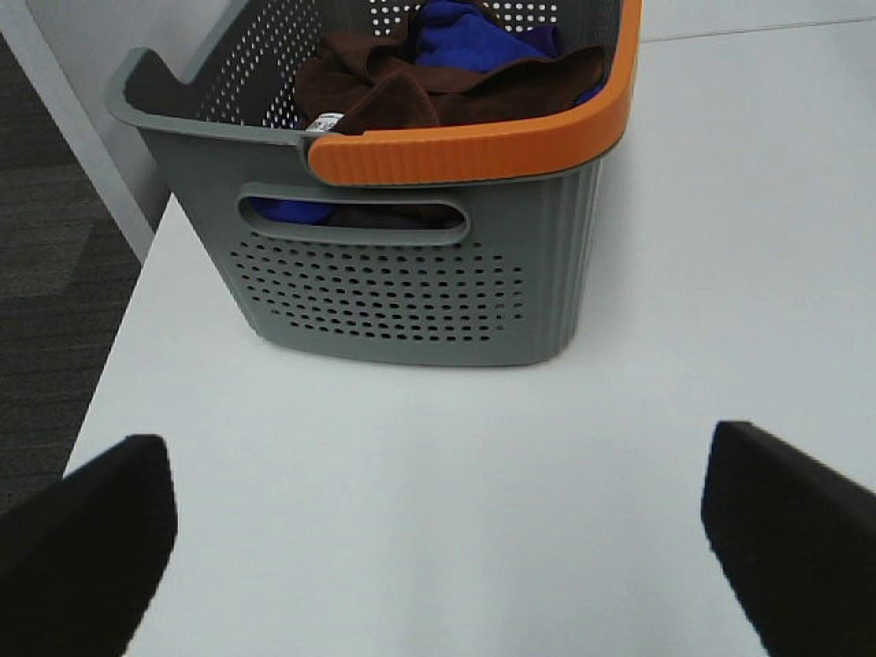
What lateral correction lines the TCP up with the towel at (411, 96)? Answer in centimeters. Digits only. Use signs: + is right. -1.1
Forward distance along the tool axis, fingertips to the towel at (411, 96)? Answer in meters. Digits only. 0.390
